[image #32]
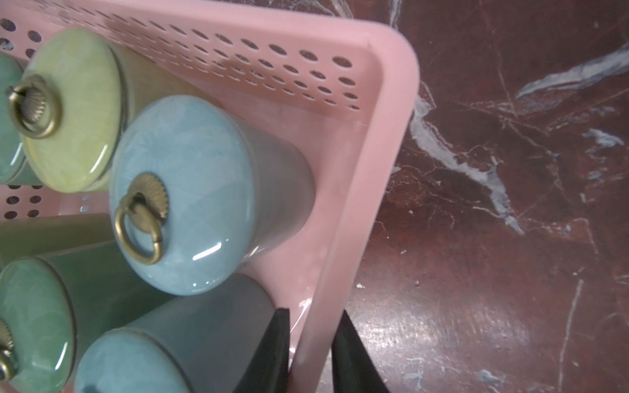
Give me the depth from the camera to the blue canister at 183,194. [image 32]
about 8.3 centimetres
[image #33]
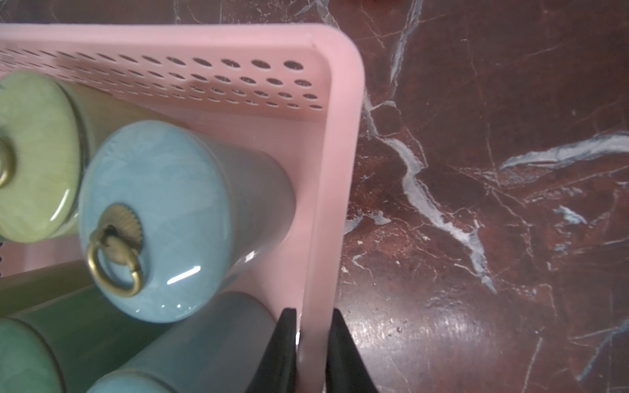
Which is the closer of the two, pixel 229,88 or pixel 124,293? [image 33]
pixel 124,293
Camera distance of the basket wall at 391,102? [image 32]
about 7.1 centimetres
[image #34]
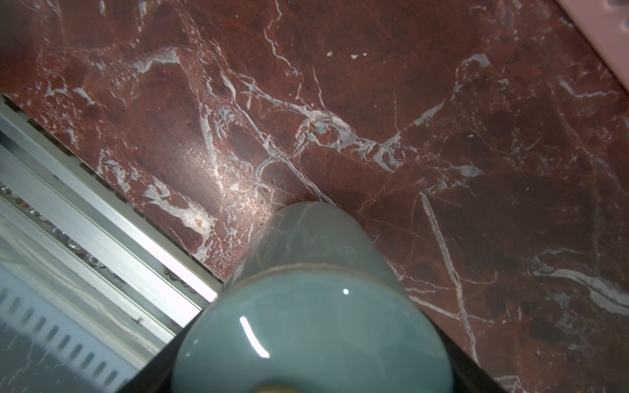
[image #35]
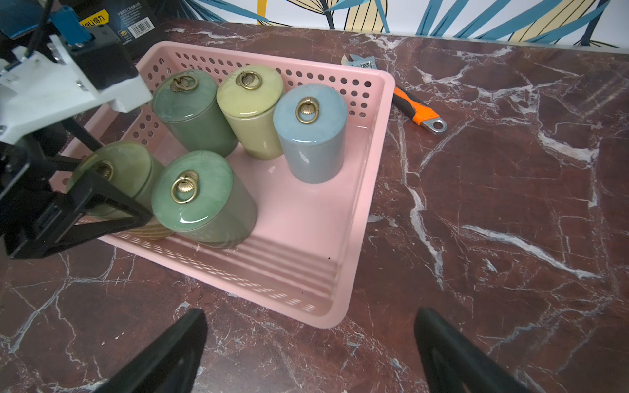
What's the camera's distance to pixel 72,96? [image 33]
about 10.5 centimetres
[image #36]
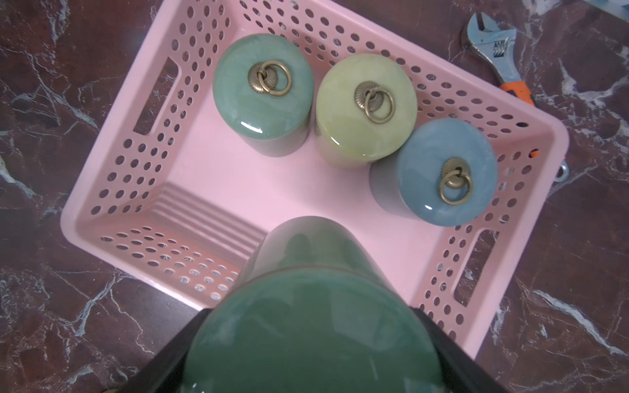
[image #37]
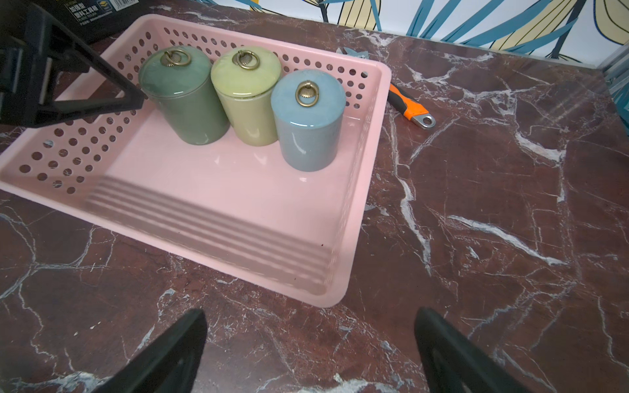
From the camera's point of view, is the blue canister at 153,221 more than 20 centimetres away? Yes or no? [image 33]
no
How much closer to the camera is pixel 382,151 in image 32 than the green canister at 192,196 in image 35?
12.4 centimetres
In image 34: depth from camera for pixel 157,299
about 16.9 centimetres
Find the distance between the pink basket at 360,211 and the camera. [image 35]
about 19.1 centimetres
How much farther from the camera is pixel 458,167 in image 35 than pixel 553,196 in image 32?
16.7 centimetres
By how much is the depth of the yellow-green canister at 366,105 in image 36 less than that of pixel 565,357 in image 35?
4.6 centimetres
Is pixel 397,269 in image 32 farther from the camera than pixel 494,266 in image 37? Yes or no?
no
